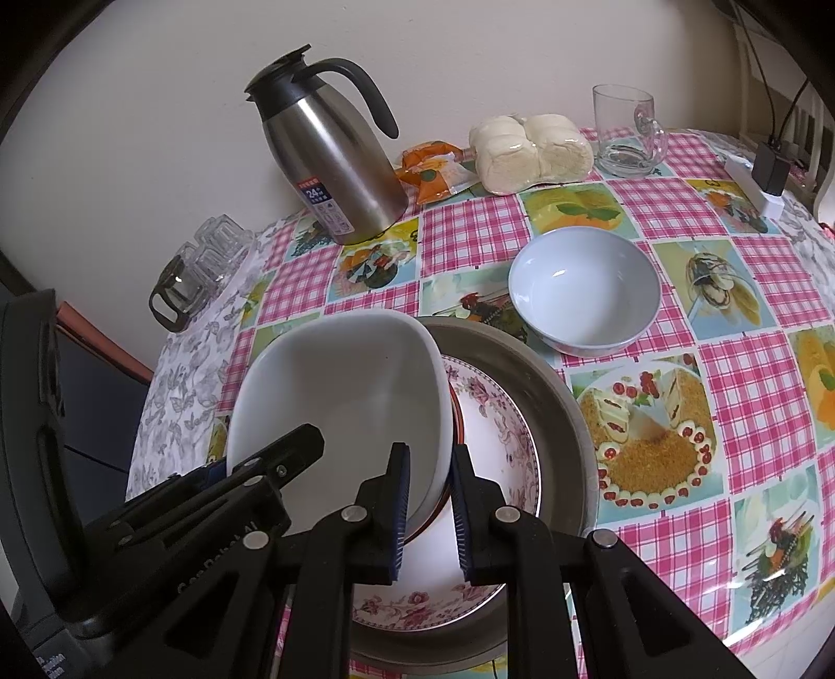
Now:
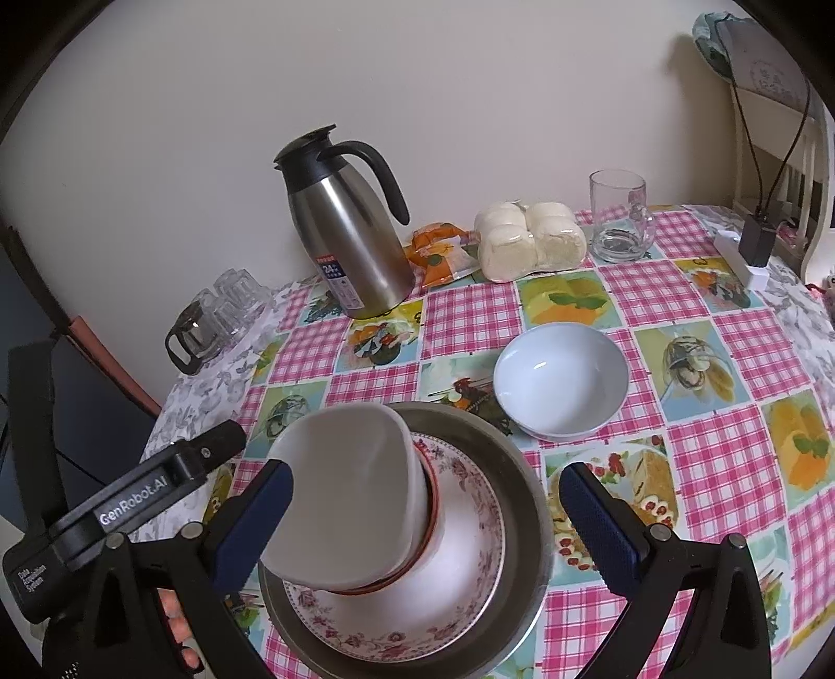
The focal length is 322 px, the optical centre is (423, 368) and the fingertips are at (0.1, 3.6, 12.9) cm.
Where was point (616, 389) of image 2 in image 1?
[644, 299]
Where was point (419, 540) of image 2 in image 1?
[446, 476]
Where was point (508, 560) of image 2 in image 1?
[544, 498]
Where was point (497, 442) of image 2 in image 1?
[523, 357]
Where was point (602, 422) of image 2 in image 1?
[633, 335]
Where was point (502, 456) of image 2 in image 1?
[529, 373]
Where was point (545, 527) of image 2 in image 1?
[587, 455]
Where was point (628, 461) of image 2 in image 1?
[660, 381]
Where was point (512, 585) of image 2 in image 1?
[550, 527]
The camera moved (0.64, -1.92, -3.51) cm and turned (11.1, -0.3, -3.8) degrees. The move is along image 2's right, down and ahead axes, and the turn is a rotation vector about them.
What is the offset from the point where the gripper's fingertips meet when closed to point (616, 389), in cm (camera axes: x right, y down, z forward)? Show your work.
In image 1: (644, 299)
Lens distortion: too large to triangulate
Estimated depth ≈ 22.5 cm
Right of the camera ≈ 15.6 cm
Down from the camera ≈ 1.7 cm
From the fingertips = (right, down, depth) − fingertips = (15.6, 1.7, 22.5) − (0.1, 3.6, 12.9) = (15.5, -1.9, 9.6) cm
Is that point where the fingertips would close? no
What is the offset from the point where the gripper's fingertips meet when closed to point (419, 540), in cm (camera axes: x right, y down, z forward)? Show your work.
In image 1: (446, 476)
Lens distortion: too large to triangulate
Estimated depth ≈ 14.9 cm
Right of the camera ≈ -0.2 cm
Down from the camera ≈ 8.9 cm
From the fingertips = (right, down, depth) − fingertips = (-0.2, 8.9, 14.9) − (0.1, 3.6, 12.9) = (-0.3, 5.3, 2.0) cm
Is that point where the fingertips would close? no
